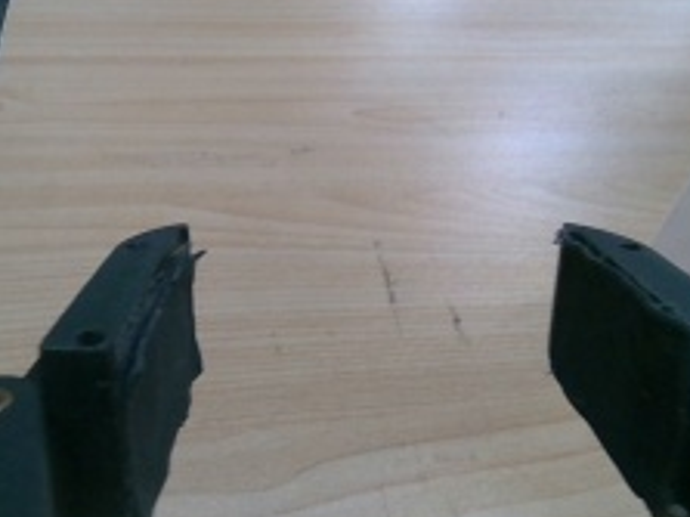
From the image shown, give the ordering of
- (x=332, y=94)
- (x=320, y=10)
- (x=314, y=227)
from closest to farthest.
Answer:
1. (x=314, y=227)
2. (x=332, y=94)
3. (x=320, y=10)

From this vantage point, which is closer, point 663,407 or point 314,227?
point 663,407

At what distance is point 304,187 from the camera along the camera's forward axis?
271 mm

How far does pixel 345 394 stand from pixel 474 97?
184 millimetres

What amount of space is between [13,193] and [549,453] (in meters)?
0.207

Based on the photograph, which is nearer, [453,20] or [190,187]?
[190,187]

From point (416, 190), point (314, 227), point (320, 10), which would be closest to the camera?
point (314, 227)

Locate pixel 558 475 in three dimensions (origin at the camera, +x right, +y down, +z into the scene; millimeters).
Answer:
(63, 64, 205)

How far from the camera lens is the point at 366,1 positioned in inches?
15.01

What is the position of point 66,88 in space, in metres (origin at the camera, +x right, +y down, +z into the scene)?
(-0.125, -0.076, 0.290)

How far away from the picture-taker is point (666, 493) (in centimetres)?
7.9

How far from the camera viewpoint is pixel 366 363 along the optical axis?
0.724 feet

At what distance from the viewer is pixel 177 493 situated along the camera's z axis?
183 millimetres

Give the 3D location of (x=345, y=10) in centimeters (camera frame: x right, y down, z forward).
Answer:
(0.0, -13.8, 37.1)

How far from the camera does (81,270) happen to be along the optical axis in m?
0.226

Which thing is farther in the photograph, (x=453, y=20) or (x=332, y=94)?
(x=453, y=20)

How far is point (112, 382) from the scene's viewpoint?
0.068 metres

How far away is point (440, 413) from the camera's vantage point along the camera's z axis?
21.2 centimetres

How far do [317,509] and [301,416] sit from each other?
2.8 centimetres

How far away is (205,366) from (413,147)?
142 millimetres

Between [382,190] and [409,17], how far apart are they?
0.491 ft

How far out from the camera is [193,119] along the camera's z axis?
11.37 inches

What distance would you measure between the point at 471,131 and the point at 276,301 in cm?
13.8
